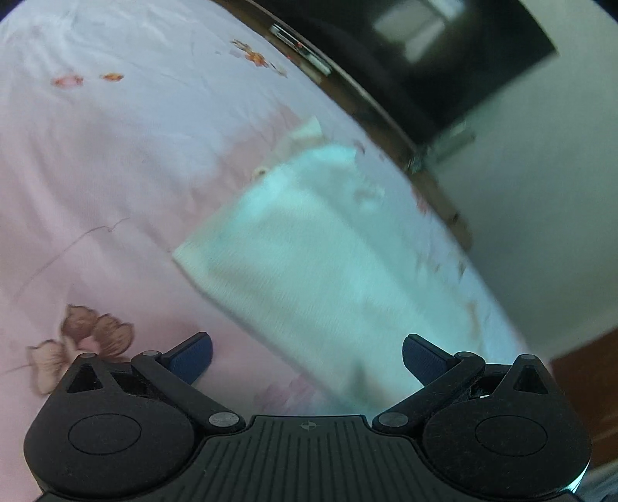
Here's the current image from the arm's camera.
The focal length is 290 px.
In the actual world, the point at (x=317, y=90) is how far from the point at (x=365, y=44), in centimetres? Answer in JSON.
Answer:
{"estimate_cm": 51.5}
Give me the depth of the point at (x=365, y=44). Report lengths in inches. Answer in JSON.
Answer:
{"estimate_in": 28.3}
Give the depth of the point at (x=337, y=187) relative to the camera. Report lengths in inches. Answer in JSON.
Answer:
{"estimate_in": 11.5}
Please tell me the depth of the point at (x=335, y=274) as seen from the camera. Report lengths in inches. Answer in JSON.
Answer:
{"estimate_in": 8.9}
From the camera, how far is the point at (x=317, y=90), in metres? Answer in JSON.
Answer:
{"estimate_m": 0.449}
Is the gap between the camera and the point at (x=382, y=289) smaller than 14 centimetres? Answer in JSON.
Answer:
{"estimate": false}
